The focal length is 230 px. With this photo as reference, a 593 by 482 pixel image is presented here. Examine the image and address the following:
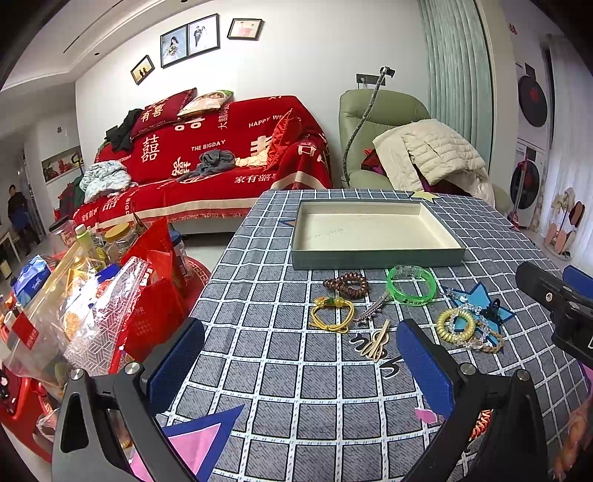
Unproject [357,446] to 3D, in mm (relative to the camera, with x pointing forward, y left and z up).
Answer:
(136, -49, -161)

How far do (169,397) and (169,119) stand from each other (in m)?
2.132

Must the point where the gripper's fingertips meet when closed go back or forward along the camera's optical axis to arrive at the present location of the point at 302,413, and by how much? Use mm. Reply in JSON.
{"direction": "forward", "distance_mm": 38}

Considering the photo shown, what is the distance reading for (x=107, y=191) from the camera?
4.789 ft

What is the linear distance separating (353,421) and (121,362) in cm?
32.7

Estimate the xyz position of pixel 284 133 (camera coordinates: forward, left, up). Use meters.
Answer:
(1.166, 0.080, 0.681)

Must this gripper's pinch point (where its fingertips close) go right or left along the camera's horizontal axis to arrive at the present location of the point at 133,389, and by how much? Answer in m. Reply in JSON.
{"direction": "left", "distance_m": 0.053}

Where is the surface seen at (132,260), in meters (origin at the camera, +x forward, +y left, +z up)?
(0.334, 0.300, -0.013)

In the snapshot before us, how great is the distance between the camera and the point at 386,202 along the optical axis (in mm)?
486

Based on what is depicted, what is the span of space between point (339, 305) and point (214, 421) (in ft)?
0.650

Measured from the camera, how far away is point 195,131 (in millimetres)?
1564

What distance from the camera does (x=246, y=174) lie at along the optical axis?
1.253m

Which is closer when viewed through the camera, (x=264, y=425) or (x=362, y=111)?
(x=264, y=425)

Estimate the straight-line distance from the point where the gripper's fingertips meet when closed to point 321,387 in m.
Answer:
0.113

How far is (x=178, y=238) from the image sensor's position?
59.6 centimetres

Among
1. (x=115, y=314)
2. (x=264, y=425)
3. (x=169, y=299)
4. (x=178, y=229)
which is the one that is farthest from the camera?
(x=178, y=229)

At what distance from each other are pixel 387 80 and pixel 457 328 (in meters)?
2.080

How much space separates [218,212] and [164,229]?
2.448ft

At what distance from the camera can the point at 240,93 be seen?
5.286ft

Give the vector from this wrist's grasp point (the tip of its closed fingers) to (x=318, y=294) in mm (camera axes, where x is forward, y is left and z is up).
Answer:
(170, -27, -19)

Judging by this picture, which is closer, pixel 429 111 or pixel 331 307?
pixel 331 307

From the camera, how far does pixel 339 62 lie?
141.0 cm

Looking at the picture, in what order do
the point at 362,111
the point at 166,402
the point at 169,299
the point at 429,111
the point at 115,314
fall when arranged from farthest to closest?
the point at 429,111, the point at 362,111, the point at 169,299, the point at 115,314, the point at 166,402

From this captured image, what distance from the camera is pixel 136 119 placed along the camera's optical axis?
4.954ft

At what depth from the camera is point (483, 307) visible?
0.788 feet

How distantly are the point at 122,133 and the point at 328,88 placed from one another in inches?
78.78

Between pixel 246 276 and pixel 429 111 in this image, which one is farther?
pixel 429 111
